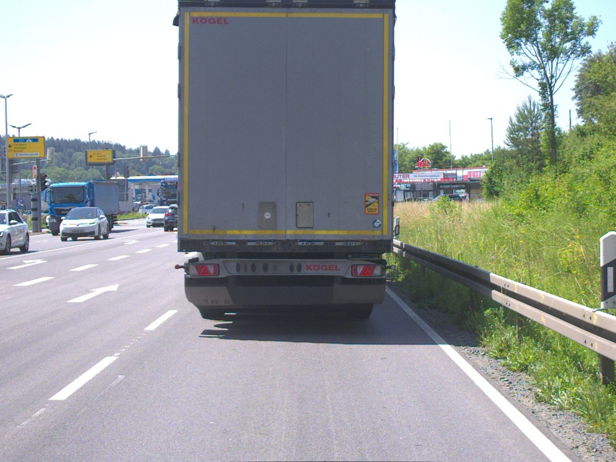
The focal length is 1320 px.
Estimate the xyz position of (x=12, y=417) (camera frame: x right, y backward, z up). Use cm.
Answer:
(-215, -962, -135)

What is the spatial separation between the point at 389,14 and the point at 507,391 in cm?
555

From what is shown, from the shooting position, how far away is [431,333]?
53.2 feet

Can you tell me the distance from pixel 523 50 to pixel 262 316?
1227 inches

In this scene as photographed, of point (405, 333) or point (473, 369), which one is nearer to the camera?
point (473, 369)

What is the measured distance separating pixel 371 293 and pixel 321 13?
3265 millimetres

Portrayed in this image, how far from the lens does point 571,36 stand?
48.2 meters

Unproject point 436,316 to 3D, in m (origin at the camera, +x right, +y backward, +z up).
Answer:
(1.84, -18.93, -1.22)

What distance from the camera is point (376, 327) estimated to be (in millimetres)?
16925

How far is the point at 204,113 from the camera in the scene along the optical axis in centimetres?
1514

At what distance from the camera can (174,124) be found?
49.5ft

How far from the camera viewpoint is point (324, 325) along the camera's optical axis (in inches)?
682

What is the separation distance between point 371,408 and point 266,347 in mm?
4549

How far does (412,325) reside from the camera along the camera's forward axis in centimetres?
1741

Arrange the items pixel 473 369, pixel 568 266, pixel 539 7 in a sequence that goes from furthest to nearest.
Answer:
1. pixel 539 7
2. pixel 568 266
3. pixel 473 369

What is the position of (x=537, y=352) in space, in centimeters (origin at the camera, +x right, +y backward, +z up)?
(221, -1268, -116)

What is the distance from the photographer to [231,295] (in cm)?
1529

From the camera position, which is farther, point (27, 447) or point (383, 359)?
point (383, 359)

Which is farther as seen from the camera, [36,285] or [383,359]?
[36,285]

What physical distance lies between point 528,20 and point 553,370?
37.1m

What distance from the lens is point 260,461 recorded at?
8.02 metres

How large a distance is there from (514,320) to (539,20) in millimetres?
35157

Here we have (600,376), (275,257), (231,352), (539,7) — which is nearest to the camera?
(600,376)
